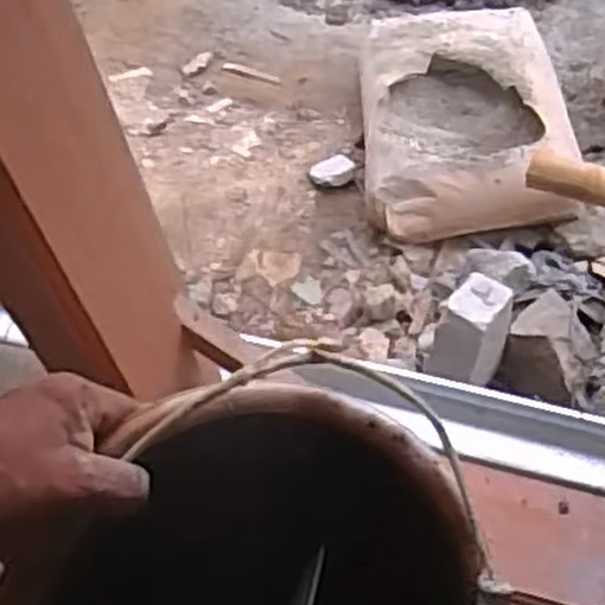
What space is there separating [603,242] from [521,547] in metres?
0.989

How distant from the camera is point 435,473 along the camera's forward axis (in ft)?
1.630

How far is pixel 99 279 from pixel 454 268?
3.777ft

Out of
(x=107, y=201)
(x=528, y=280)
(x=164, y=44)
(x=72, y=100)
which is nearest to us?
(x=72, y=100)

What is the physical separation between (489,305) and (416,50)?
76.0 centimetres

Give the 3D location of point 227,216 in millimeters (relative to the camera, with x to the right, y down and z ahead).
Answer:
(-143, -172, 1796)

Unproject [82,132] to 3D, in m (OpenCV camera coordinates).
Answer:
(-0.127, -0.101, 0.545)

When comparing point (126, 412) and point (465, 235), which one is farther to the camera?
point (465, 235)

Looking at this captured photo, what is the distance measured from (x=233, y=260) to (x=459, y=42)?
2.208 feet

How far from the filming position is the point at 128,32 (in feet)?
7.619

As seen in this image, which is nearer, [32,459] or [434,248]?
[32,459]

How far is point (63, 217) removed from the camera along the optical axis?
1.792 ft

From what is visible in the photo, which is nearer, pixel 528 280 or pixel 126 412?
pixel 126 412

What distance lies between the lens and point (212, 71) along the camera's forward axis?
220.1 centimetres

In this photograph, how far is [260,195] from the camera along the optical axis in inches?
71.04

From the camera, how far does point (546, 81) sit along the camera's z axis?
1.772 meters

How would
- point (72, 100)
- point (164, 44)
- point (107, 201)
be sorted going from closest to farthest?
point (72, 100)
point (107, 201)
point (164, 44)

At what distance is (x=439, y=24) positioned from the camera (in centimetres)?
192.7

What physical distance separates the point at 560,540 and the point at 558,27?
1.708 meters

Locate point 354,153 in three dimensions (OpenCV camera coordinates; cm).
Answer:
(11.1, -32.2, 193.0)

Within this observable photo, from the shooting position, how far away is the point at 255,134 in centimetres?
197.1

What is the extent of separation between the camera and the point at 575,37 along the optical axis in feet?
6.883

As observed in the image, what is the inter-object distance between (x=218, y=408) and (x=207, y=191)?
55.36 inches
